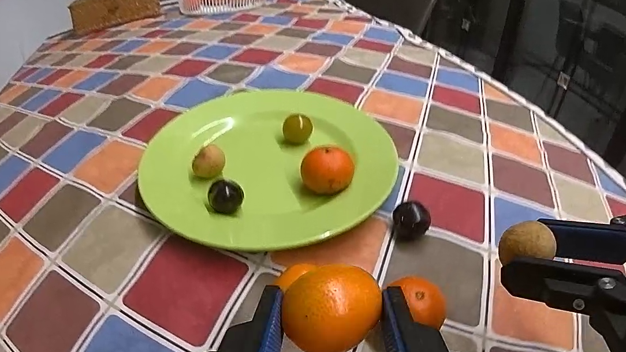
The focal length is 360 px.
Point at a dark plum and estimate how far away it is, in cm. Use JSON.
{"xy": [411, 218], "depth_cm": 24.5}
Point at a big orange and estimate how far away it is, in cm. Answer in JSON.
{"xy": [331, 307], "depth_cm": 10.3}
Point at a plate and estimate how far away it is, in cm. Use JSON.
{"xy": [276, 216], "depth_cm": 25.2}
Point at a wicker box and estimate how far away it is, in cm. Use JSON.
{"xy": [132, 2], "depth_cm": 70.8}
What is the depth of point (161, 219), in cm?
22.5
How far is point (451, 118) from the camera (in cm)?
40.0
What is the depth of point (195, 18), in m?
0.714
